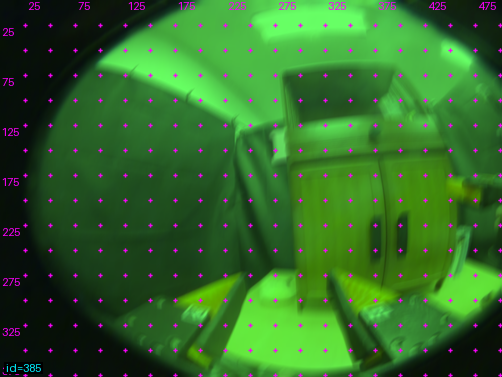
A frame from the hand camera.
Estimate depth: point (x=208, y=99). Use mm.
Its depth is about 1955 millimeters.
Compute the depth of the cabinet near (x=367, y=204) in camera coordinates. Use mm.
Roughly 403 millimeters from the viewpoint.
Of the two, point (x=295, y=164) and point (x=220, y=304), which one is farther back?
It would be point (x=295, y=164).
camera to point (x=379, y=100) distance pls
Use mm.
Roughly 588 millimeters.
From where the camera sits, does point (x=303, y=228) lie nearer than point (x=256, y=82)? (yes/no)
yes
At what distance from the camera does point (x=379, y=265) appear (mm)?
Approximately 347 millimeters.
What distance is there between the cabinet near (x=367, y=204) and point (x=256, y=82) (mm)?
Around 3013 millimeters, point to point.
